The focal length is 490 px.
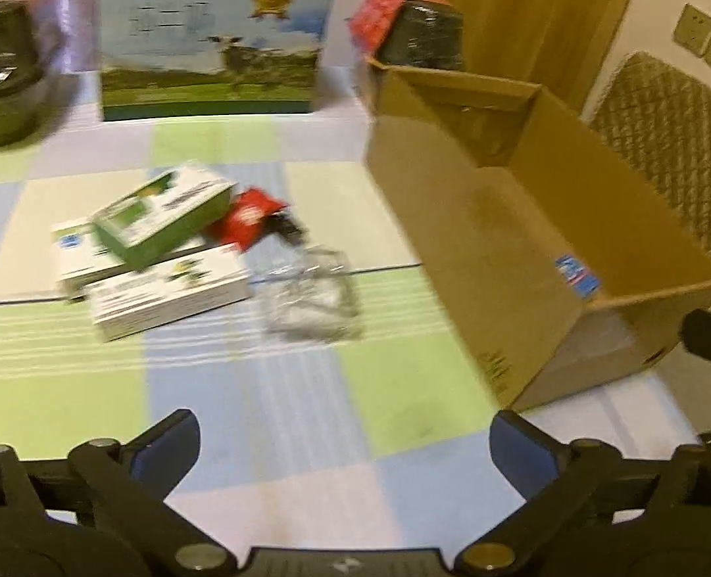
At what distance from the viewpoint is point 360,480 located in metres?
0.307

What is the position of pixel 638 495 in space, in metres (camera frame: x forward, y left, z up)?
(0.079, -0.056, -0.041)

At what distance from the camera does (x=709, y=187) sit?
2.255 ft

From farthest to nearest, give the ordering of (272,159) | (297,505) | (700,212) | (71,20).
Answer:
(71,20), (700,212), (272,159), (297,505)

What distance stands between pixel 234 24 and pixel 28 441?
47.6 centimetres

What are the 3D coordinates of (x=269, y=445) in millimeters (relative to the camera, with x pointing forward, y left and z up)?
(312, 57, -104)

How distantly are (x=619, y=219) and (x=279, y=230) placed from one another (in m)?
0.354

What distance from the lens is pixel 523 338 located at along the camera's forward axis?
1.088ft

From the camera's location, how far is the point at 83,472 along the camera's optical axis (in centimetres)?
7.9

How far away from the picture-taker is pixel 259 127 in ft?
1.898

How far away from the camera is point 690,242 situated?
38.2cm

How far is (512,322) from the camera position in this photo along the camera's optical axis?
34.2cm

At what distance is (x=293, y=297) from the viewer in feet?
1.336

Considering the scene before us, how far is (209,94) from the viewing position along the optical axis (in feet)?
1.822

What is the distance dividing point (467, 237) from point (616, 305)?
137mm

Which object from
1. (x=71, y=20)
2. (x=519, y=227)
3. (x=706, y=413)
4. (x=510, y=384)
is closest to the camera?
(x=519, y=227)

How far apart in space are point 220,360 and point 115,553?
0.998 ft

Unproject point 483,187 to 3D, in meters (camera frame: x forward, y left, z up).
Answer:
(0.352, -0.095, 0.075)

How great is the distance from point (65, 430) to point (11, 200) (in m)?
0.278

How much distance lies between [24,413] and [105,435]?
0.218 feet

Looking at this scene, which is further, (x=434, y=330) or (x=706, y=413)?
(x=706, y=413)

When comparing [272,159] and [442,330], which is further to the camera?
[272,159]
